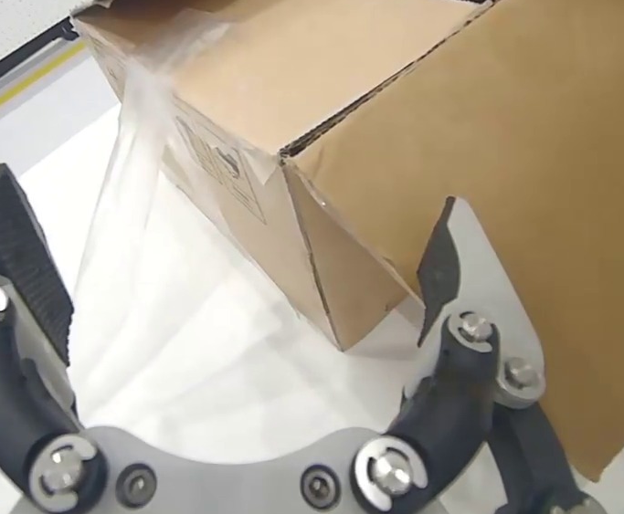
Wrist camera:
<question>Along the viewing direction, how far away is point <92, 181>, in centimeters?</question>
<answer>40.0</answer>
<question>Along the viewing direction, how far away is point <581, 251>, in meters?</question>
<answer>0.149</answer>
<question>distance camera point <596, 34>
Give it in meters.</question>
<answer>0.161</answer>
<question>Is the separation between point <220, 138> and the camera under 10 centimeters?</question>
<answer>no</answer>
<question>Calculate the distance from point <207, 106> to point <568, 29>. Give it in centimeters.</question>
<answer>13.4</answer>
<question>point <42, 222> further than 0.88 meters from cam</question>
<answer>no</answer>
